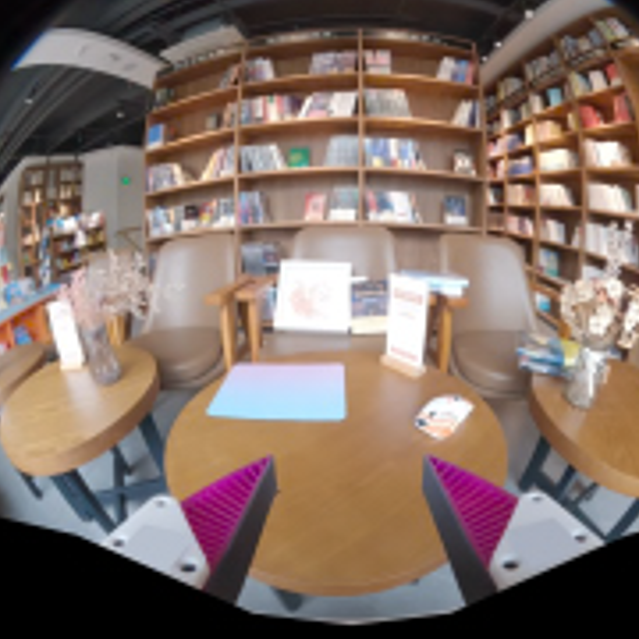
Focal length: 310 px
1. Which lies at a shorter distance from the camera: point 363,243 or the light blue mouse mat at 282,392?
Should be the light blue mouse mat at 282,392.
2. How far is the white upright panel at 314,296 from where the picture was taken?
It's about 1.22 m away.
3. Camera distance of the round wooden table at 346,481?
It's roughly 0.39 m from the lens.
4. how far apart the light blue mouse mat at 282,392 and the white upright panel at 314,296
It comes to 0.66 m.
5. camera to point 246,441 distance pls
Around 0.47 m.
